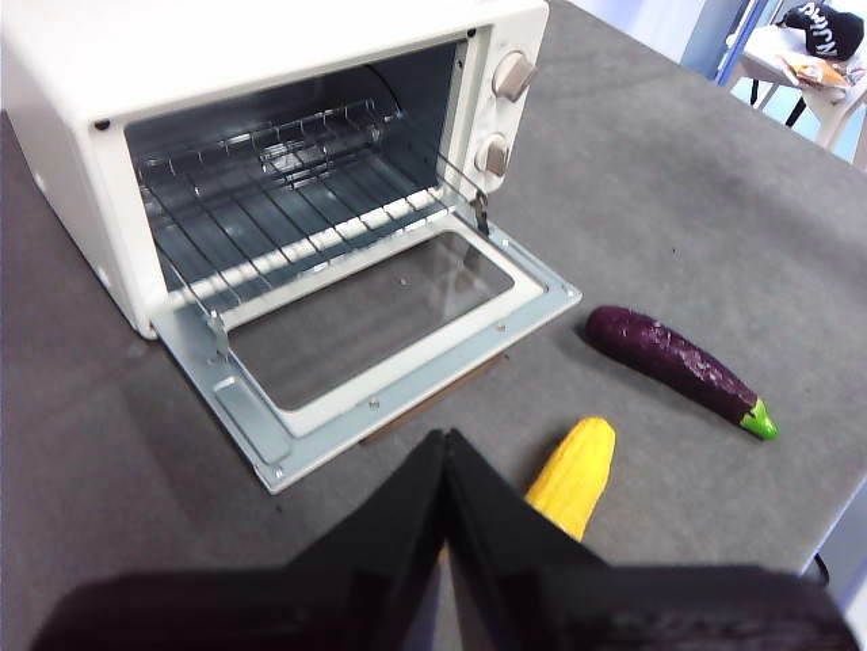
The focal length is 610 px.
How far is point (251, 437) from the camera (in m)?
0.380
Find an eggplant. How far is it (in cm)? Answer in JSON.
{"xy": [627, 335], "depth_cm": 50.9}
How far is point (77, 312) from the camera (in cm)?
48.3
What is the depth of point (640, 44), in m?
0.957
